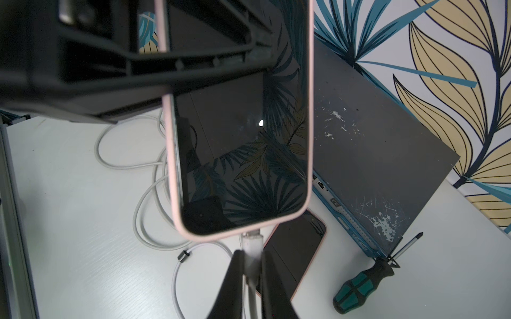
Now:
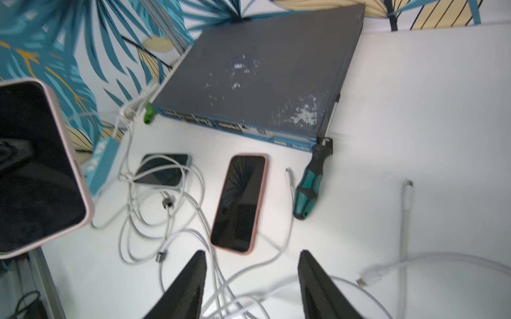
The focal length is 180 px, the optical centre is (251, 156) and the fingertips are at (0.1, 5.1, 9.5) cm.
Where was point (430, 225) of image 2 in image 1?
out of view
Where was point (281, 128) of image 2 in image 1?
[360, 220]
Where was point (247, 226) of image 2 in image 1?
[288, 288]
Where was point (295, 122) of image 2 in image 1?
[374, 225]
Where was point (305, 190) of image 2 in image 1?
[359, 294]
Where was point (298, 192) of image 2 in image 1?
[351, 291]
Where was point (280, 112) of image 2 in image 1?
[364, 203]
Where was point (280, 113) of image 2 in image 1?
[363, 204]
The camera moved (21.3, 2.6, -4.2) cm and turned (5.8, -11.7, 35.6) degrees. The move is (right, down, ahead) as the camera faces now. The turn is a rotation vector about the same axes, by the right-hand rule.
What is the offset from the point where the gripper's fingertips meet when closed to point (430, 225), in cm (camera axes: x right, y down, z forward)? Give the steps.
Same point in image 1: out of view, so can't triangulate
Depth by eye ≈ 20.0 cm
Right of the camera ≈ 20.0 cm
Down from the camera ≈ 7.2 cm
Offset = (right, down, depth) − fingertips = (20.0, 7.2, 20.0) − (0.1, 5.1, 9.5) = (19.9, 2.1, 10.5) cm
Between the fingers? no
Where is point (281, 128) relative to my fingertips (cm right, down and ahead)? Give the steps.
Same point in image 1: (360, 220)
Lens distortion: small
Without the rotation = (360, 220) rotated by (-5.8, 11.7, -35.6) degrees = (448, 148)
Parallax in x = 448 − 281 = 167 px
Pixels from centre = 448 − 251 = 197 px
Depth = (focal length × move right − pixels from centre × move ahead) / parallax = (180 × 21.3 − 197 × (-4.2)) / 167 = (3834 − (-827.4)) / 167 = 4661.4 / 167 = 27.9 cm
Right of the camera = (x − centre x) × depth / focal length = (281 − 251) × 27.9 / 180 = 4.7 cm
Down from the camera = (y − centre y) × depth / focal length = (128 − 156) × 27.9 / 180 = -4.3 cm
Offset = (right, down, depth) − fingertips = (4.7, -4.3, 27.9) − (0.1, 5.1, 9.5) = (4.6, -9.4, 18.4) cm
Between the fingers? no
